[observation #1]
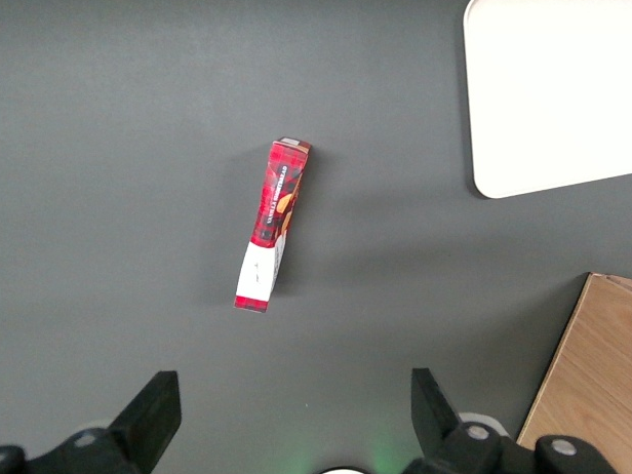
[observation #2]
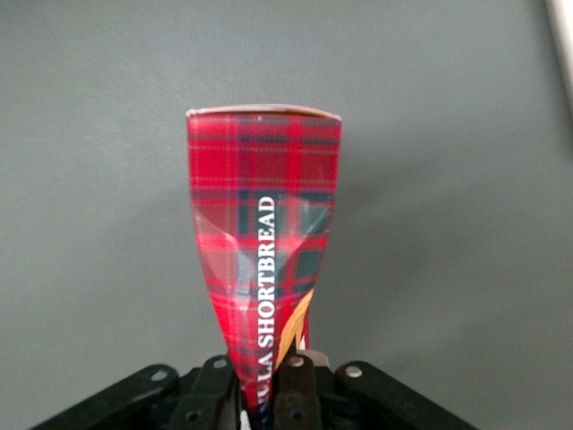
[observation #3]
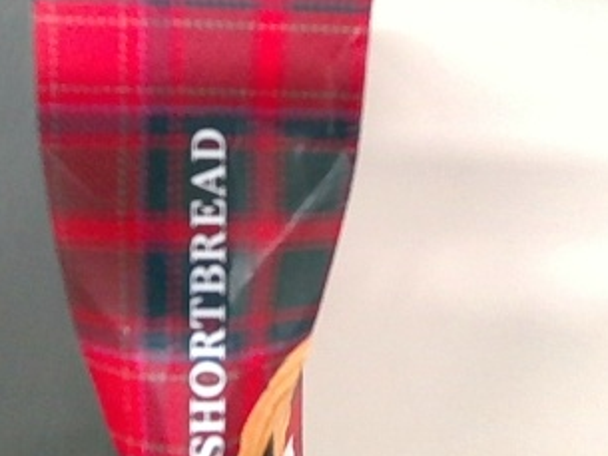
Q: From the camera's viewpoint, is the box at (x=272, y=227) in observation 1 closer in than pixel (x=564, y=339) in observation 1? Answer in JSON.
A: {"answer": true}
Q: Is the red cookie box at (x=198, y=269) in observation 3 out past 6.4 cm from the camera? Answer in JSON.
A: {"answer": true}
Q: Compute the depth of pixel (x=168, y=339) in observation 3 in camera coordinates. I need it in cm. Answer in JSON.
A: {"answer_cm": 9.7}
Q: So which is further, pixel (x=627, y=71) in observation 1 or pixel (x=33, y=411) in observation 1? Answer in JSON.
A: {"answer": "pixel (x=33, y=411) in observation 1"}
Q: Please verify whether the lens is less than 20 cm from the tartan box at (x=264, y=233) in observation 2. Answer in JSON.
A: {"answer": true}
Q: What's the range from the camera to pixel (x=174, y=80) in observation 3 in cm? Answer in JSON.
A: {"answer_cm": 9.0}
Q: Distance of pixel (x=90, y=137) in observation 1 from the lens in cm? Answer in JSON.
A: {"answer_cm": 53.1}
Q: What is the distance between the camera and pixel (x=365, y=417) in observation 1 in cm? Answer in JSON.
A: {"answer_cm": 66.0}
